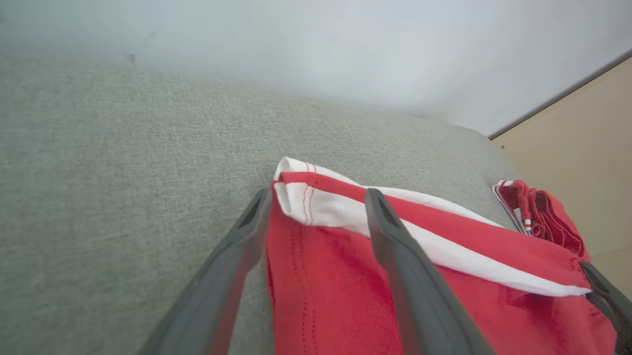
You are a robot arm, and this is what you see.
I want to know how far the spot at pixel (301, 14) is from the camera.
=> Estimated at 243 millimeters.
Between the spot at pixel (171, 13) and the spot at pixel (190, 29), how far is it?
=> Estimated: 19 millimeters.
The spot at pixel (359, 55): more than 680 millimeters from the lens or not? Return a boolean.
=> False
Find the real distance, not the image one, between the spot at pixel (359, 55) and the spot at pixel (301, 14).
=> The distance is about 110 millimeters.
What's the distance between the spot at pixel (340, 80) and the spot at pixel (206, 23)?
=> Estimated: 193 millimeters.
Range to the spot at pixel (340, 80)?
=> 350 millimeters from the camera.
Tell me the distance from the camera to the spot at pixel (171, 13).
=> Roughly 196 millimeters from the viewpoint.
